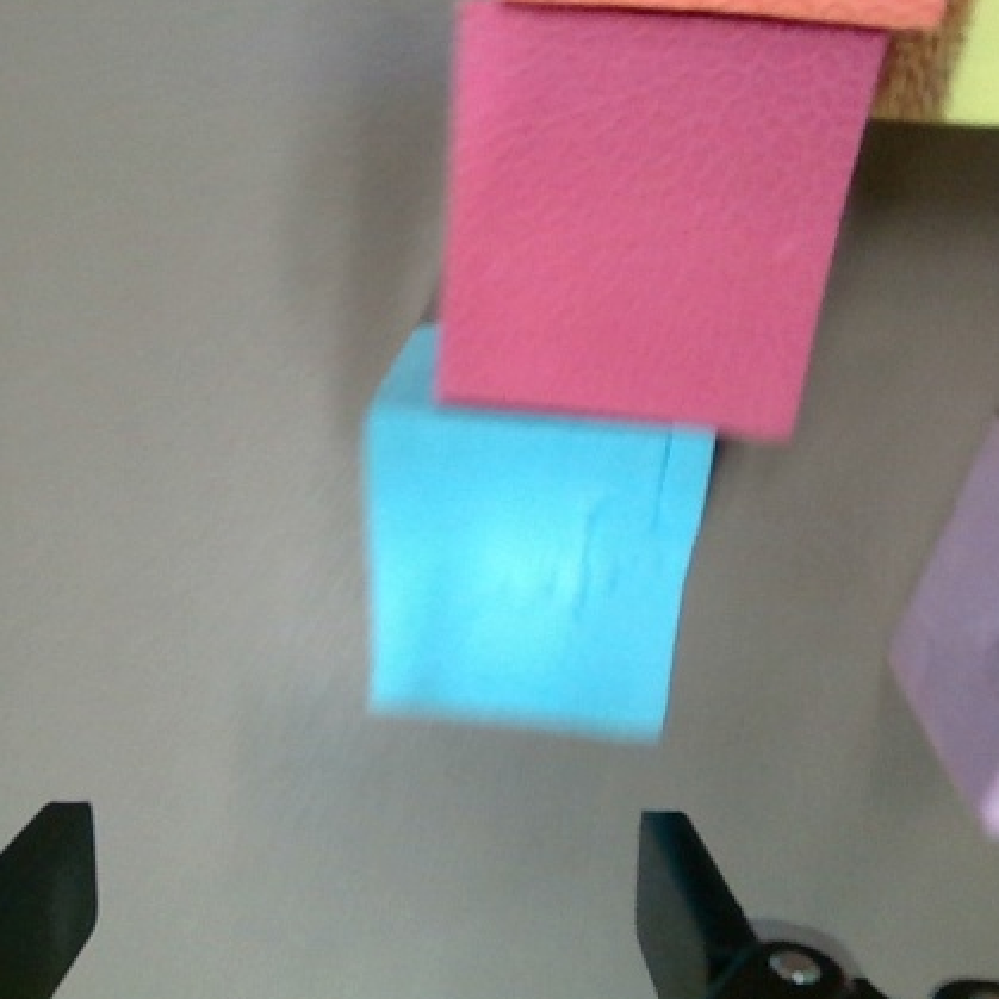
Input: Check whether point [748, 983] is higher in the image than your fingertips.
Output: no
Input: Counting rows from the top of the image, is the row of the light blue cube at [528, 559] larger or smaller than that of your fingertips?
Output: smaller
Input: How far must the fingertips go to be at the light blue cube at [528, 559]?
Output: 6.1 cm
